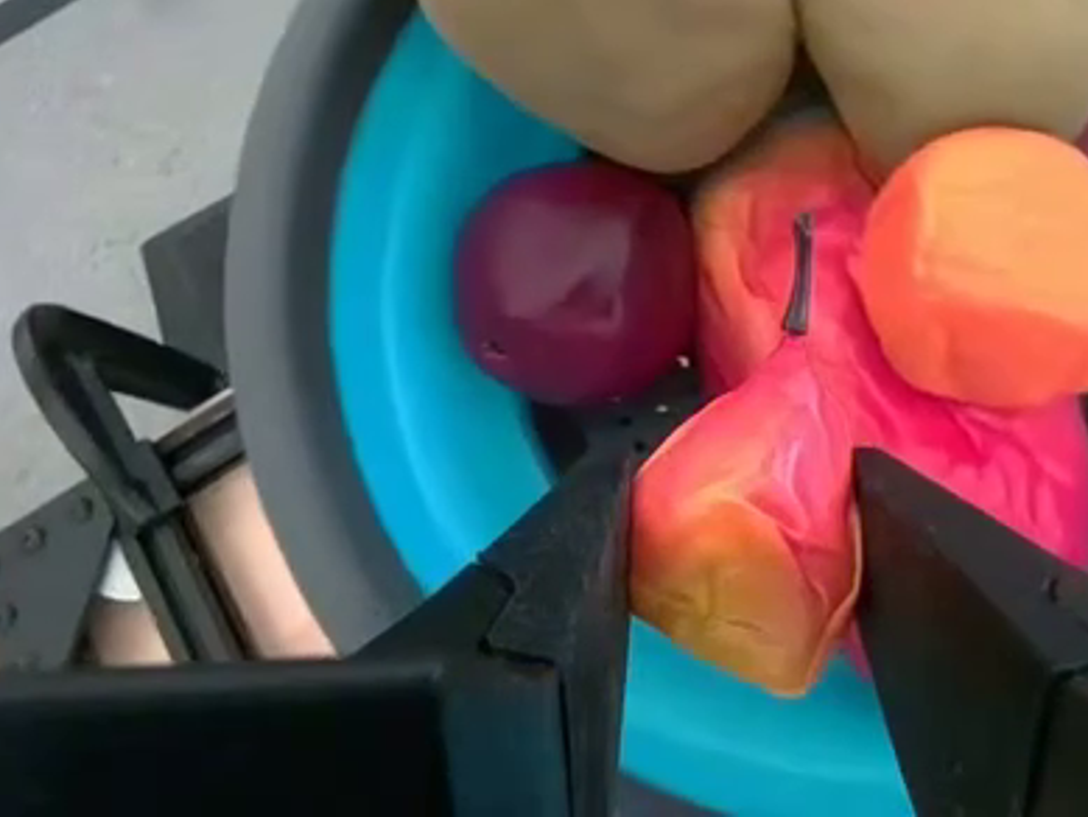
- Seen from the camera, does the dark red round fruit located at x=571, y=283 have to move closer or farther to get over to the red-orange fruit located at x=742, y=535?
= closer
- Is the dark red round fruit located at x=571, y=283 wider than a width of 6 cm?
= no
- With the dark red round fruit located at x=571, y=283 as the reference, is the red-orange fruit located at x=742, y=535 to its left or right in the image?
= right
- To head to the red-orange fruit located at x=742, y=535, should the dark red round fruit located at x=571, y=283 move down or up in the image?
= down
